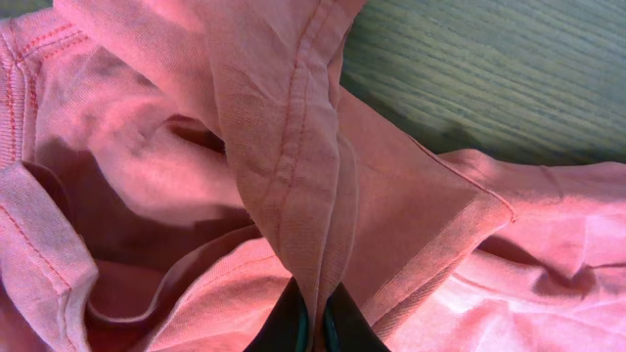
From the camera, how far is point x=10, y=256 (centimetres)? Answer: Point x=10, y=256 lies at roughly 10.6 cm from the camera.
Who's farther from the camera here, point x=351, y=41 or point x=521, y=87? Answer: Comparing how far point x=351, y=41 and point x=521, y=87 are from the camera, the farther is point x=521, y=87.
Compared with point x=238, y=308, is point x=348, y=309 farther from the camera? (yes/no) Answer: no
I'd like the distance from the camera to point x=123, y=197. Give it in centimetres. Answer: Along the camera's viewing axis, point x=123, y=197 is 14.4 cm out.
How far does point x=332, y=98 lie from the point of view of this shot (centimetres)? Answer: Point x=332, y=98 has a depth from the camera of 15.1 cm.
